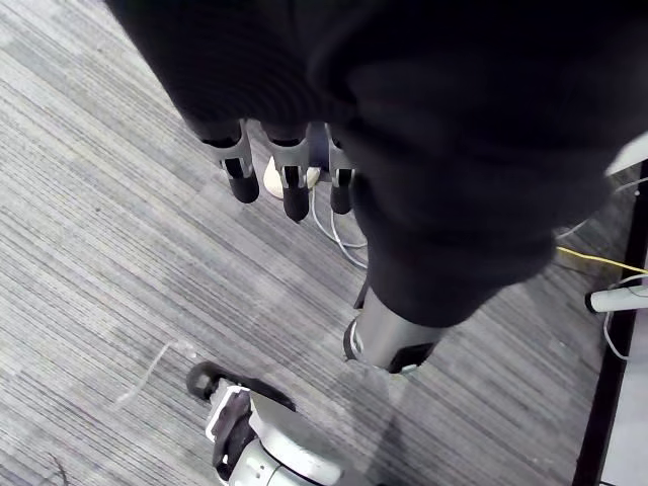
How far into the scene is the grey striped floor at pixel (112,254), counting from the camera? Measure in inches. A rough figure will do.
Somewhere near 21 inches.

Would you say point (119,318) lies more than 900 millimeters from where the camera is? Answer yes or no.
no

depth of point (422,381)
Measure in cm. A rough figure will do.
That's 67 centimeters.

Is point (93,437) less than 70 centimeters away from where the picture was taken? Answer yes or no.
yes

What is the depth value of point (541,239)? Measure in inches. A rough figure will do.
Maybe 3 inches.

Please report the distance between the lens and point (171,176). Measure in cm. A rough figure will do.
I'd estimate 58 centimeters.

